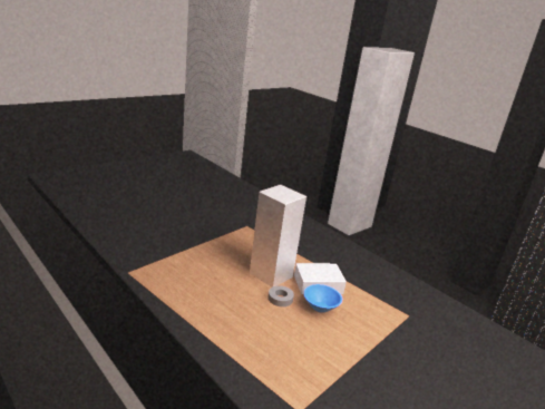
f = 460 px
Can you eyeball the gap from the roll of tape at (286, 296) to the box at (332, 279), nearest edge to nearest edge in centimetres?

3 cm

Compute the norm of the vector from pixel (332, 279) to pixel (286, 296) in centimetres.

14 cm

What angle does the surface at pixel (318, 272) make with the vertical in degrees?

90 degrees

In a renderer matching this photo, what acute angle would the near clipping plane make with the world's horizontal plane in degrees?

65 degrees

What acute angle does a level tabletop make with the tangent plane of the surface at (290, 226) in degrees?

90 degrees

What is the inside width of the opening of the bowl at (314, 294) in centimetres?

9 cm

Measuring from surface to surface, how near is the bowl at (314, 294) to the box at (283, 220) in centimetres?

8 cm

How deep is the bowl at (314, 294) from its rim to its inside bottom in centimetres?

3 cm

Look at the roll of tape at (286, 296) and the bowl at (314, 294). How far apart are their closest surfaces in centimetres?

3 cm

